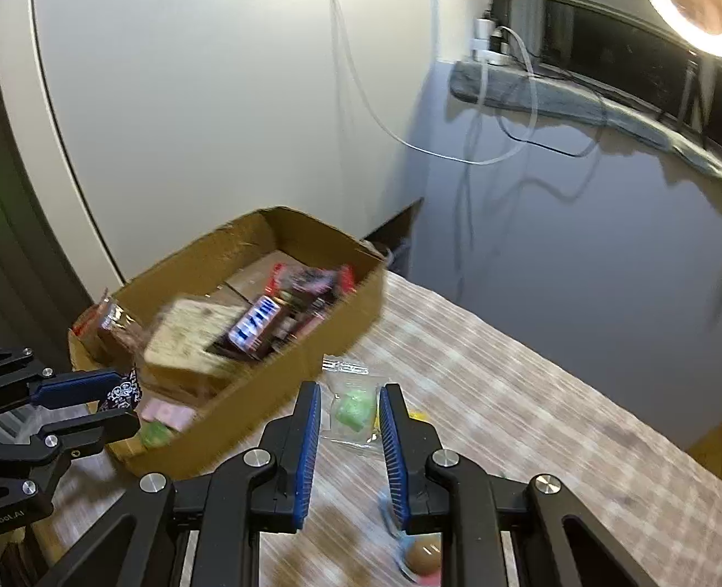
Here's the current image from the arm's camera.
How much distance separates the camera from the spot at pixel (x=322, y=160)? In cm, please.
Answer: It's 46.6 cm away.
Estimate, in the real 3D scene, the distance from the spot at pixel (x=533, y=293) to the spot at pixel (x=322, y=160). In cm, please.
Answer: 53.3 cm
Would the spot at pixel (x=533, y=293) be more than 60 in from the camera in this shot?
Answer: no
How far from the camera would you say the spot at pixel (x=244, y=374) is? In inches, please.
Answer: 9.2 in, roughly.
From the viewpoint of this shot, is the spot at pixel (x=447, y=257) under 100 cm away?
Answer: yes
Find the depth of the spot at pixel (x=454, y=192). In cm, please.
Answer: It's 70.9 cm away.
